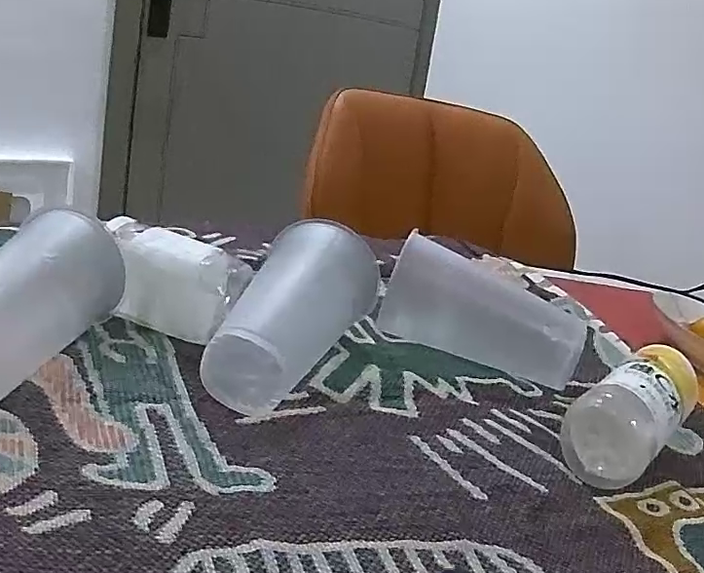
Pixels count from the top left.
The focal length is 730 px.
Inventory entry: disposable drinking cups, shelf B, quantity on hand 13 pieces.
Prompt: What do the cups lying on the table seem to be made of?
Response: They seem to be made of translucent plastic.

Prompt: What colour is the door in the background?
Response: Grey

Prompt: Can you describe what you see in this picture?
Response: Translucent cups and clear bottles lie on their sides on a table with a patterned cloth, with a chair and a door behind it.

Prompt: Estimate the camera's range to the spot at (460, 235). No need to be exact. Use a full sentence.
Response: Measured from the camera, the spot at (460, 235) is 113 centimetres away.

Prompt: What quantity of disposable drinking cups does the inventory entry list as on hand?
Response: 13 pieces

